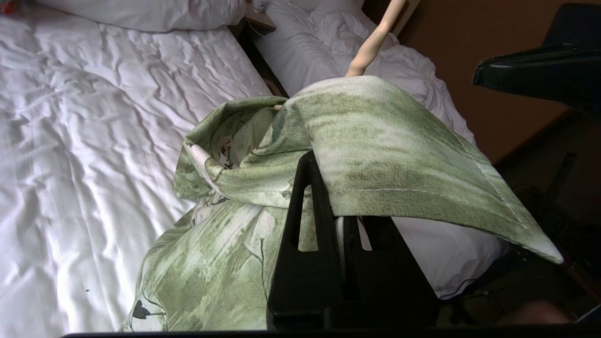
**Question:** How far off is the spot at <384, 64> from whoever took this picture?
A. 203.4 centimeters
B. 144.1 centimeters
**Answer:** B

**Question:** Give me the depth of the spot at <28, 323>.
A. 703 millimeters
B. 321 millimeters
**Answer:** B

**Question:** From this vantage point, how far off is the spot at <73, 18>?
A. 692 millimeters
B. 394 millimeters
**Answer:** A

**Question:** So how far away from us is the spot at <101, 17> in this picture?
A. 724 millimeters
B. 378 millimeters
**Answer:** A

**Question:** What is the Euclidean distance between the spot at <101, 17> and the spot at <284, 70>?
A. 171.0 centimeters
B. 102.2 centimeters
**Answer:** B

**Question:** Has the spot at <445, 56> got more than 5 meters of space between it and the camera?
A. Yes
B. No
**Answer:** B

